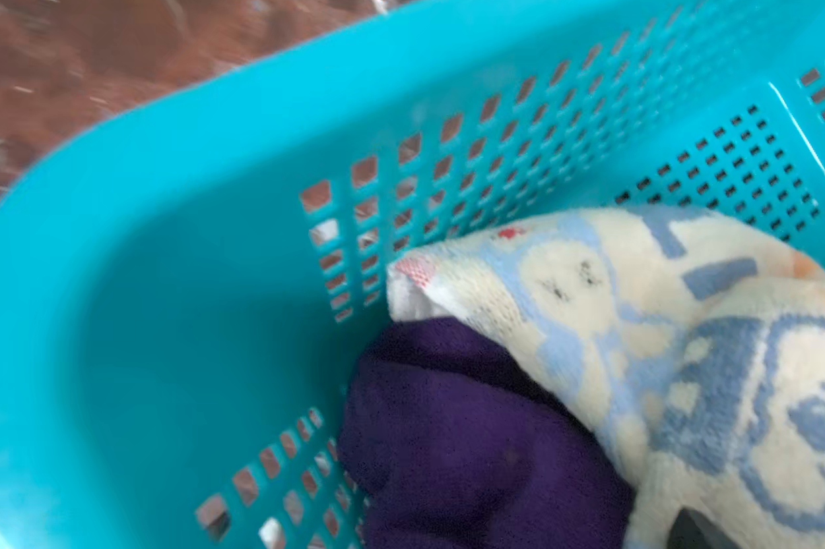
**Question:** How far must the jaws travel forward to reach the level of the teal basket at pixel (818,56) in inches? Leave out the unit.
**Answer:** 6.4

**Question:** How far must the end effector travel sideways and vertically to aim directly at the teal basket in inches? Leave out the unit. Use signs: + is right and down.
**Answer:** +6.7, -3.1

